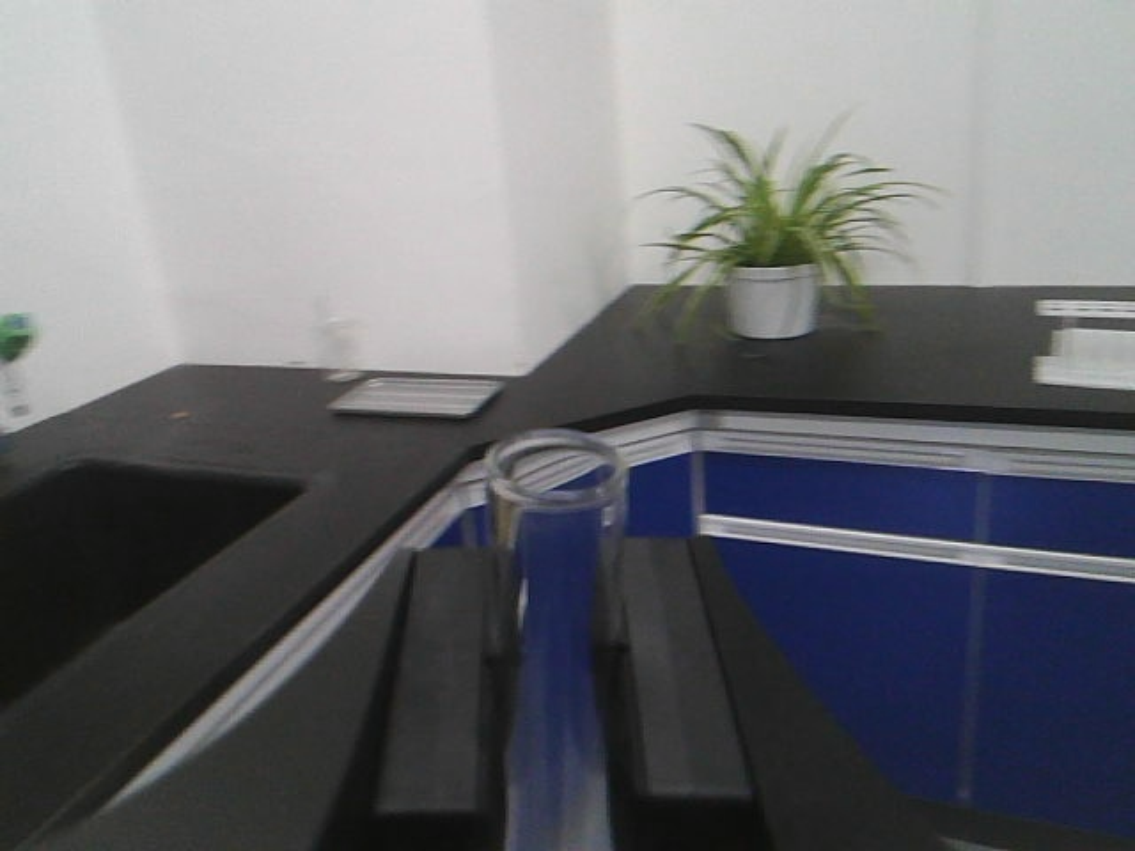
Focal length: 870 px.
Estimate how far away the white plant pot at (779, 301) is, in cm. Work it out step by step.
Physical span: about 14.9 cm
Edges: (727, 301), (818, 301)
Apparent span = 818 - 727 = 91 px
Depth = focal length * physical span / apparent span = 870 * 14.9 / 91 = 142.5 cm
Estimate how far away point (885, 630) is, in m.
1.33
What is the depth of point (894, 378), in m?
1.27
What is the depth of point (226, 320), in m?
1.56
